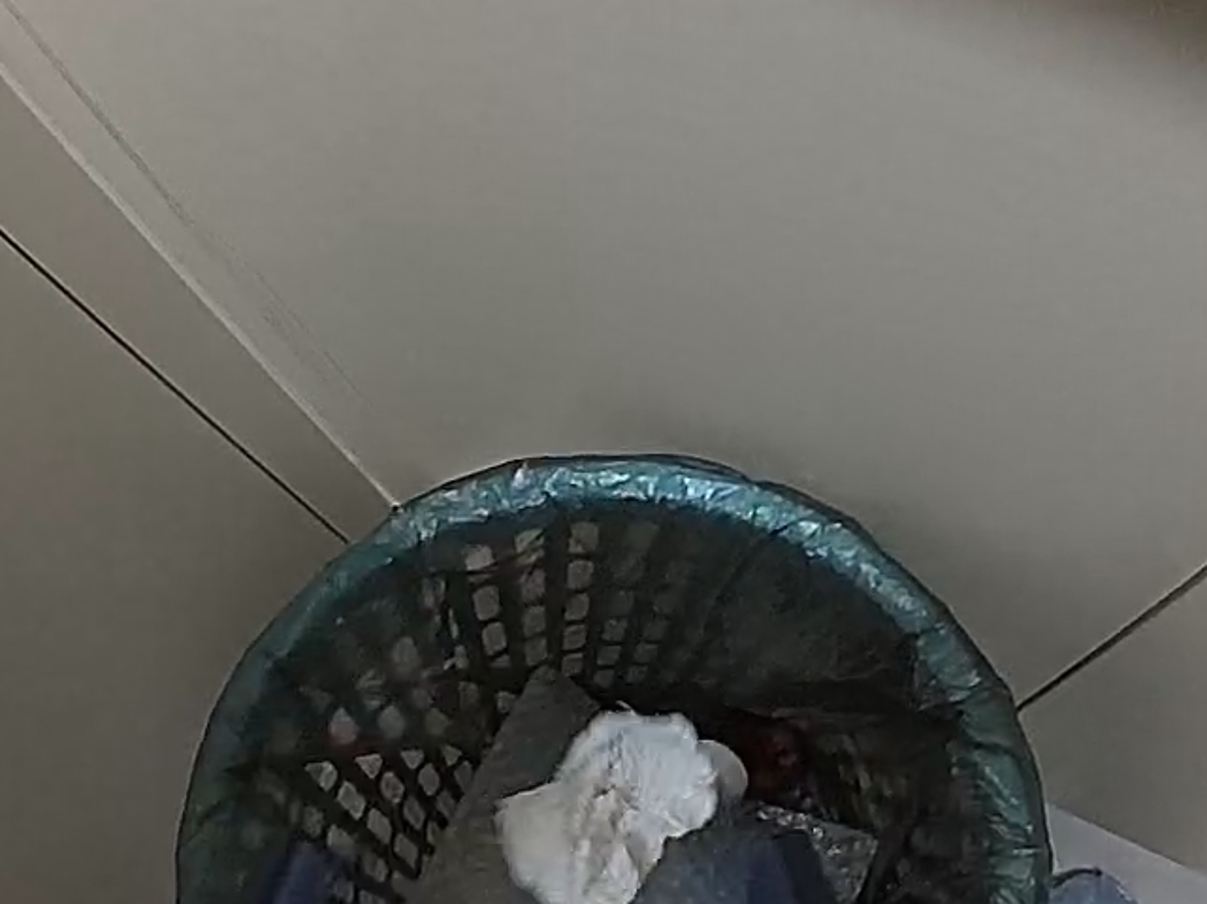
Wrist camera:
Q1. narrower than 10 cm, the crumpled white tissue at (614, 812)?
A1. Yes.

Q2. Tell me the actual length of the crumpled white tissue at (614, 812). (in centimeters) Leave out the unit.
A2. 9.2

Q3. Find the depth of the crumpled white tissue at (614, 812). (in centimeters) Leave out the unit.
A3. 44.5

